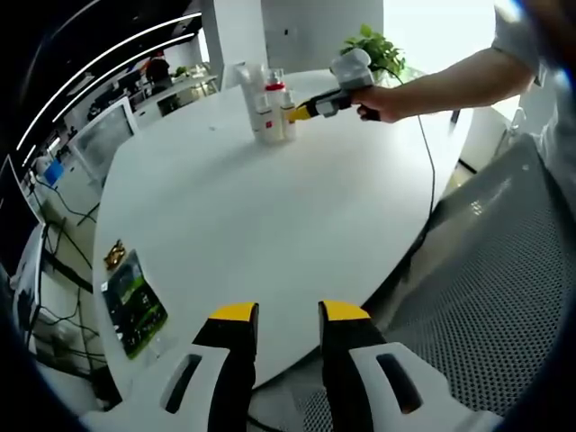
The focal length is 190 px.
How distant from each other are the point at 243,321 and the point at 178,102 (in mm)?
4395

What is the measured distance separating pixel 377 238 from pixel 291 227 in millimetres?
119

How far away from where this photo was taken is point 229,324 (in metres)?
0.080

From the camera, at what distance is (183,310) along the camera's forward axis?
18.9 cm

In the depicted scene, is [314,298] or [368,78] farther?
[368,78]

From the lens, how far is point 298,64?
244.6 cm

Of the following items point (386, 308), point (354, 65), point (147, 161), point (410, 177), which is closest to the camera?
point (386, 308)

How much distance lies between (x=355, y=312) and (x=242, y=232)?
0.201 metres

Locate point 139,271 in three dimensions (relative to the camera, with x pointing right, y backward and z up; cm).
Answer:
(-23.9, -22.1, -8.8)

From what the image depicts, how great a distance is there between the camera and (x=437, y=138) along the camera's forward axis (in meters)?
0.419

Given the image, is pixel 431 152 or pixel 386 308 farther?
pixel 431 152

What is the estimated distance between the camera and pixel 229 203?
0.296 m

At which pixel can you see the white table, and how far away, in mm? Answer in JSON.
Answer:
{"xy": [270, 216], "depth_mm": 274}

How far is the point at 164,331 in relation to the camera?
169 mm

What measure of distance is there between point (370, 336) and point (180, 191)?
38.1cm

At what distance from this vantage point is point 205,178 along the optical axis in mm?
346

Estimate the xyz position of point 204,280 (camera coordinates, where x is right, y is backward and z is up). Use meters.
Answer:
(-0.111, -0.216, -0.083)

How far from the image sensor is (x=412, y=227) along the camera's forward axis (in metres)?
0.242
